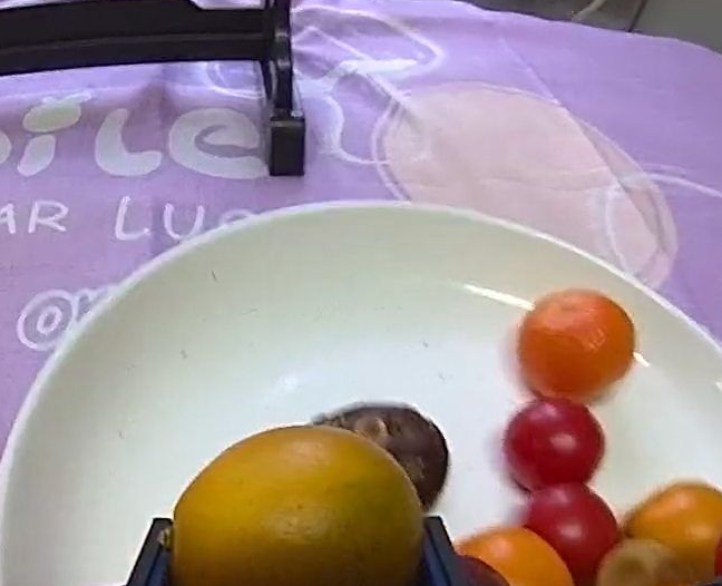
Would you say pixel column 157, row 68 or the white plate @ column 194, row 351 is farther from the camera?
Pixel column 157, row 68 sits farther back.
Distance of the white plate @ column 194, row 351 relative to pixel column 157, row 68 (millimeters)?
223 mm or so.
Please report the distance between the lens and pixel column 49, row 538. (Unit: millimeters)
It's about 149 mm away.
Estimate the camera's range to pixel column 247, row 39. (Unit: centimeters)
34 cm from the camera.
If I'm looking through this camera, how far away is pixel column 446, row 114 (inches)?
Roughly 14 in.
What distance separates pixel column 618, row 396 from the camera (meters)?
Around 0.24 m.
